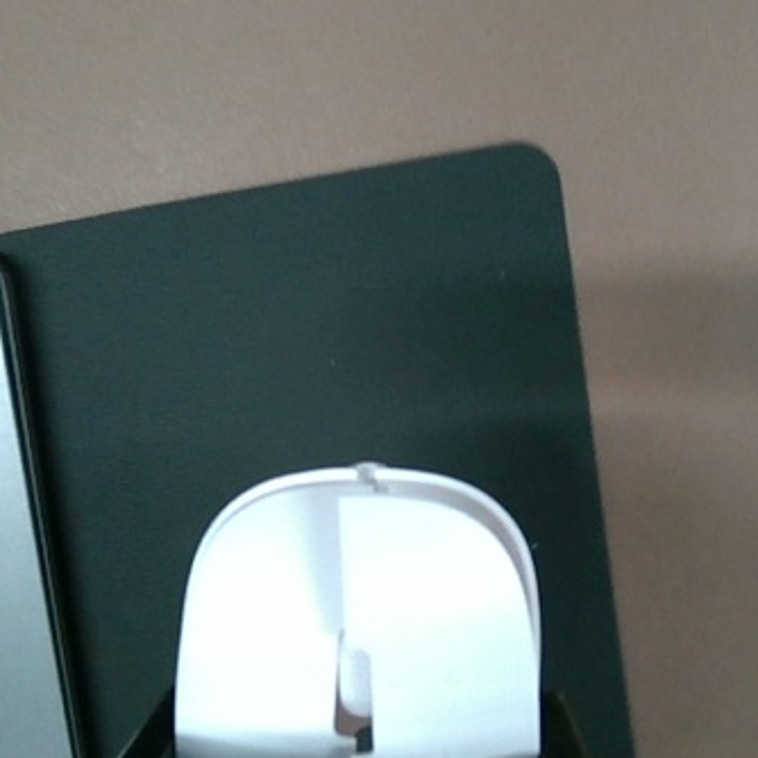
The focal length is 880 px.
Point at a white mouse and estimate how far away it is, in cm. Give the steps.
Location: (357, 738)
Opposite edges: (178, 714), (536, 714)
Span in pixels = 536 - 178 = 358 px
Actual span ≈ 5.3 cm
Distance from the camera = focal length * actual span / span in pixels = 880 * 5.3 / 358 = 13.0 cm
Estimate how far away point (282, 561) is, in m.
0.128
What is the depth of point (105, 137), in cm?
23.4
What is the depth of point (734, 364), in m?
0.236
